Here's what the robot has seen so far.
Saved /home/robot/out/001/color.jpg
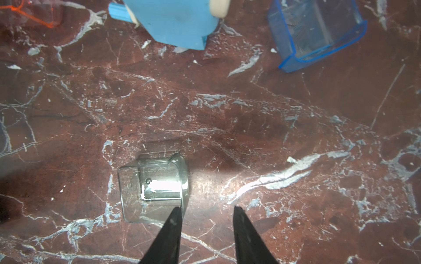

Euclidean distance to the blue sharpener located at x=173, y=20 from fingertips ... 0.12 m
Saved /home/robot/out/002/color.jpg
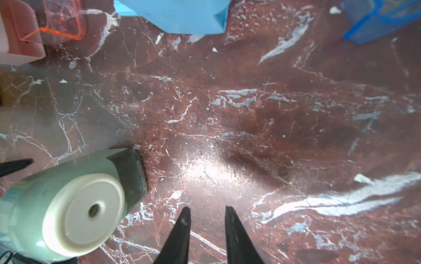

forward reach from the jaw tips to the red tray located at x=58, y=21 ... 0.13 m
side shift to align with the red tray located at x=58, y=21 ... Left by 0.16 m
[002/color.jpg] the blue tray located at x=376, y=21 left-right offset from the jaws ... Right by 0.08 m
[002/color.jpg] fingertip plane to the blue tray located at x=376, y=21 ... 0.02 m
